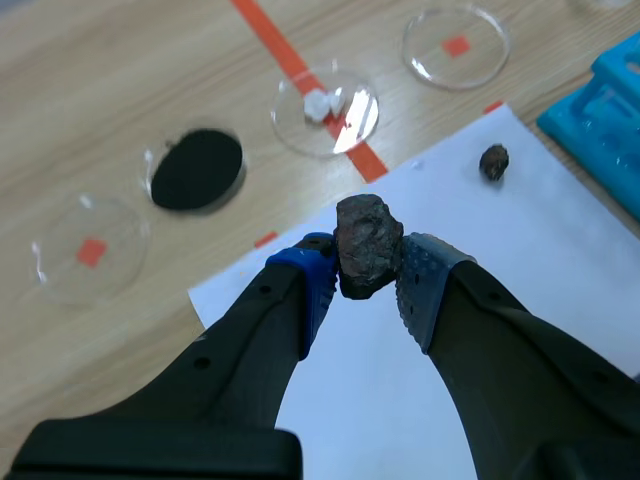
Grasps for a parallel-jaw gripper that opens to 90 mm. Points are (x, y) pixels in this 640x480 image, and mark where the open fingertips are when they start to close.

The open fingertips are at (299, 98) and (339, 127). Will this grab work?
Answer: Yes

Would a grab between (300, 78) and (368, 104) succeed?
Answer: No

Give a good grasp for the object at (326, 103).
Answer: [[293, 115], [358, 106]]

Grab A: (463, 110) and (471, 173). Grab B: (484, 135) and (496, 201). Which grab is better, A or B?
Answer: B

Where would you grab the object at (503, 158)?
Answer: [[465, 169], [515, 164]]

